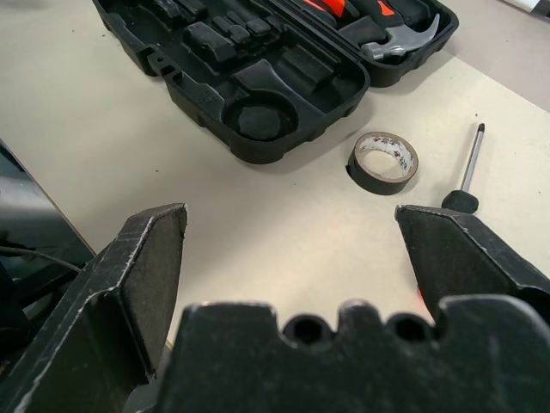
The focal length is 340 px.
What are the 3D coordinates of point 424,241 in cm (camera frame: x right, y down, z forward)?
(4.0, 0.9, 8.7)

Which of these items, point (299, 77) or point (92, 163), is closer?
point (92, 163)

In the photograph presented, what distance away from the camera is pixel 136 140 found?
0.254 m

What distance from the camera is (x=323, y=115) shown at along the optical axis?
26.0cm

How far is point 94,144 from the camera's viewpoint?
9.78 inches

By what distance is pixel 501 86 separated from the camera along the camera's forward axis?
316 millimetres

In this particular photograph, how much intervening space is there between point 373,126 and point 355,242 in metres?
0.108

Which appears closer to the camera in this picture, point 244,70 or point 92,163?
point 92,163

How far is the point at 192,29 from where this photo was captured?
29.5 cm

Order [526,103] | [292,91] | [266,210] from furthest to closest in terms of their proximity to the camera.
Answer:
[526,103], [292,91], [266,210]

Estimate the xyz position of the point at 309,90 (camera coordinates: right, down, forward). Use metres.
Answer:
(0.032, -0.095, 0.278)

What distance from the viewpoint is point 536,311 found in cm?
5.7

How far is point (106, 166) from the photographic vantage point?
24.0 centimetres

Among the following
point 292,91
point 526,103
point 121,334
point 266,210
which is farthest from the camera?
point 526,103

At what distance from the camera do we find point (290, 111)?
10.25 inches

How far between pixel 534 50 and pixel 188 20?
1.173 ft

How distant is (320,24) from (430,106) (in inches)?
4.88

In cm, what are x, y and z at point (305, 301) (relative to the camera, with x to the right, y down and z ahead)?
(2.1, 5.9, 20.4)

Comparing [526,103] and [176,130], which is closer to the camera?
[176,130]

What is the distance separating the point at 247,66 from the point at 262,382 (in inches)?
11.60

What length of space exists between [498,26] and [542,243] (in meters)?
0.270

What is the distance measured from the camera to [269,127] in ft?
0.827

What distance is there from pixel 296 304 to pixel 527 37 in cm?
39.1
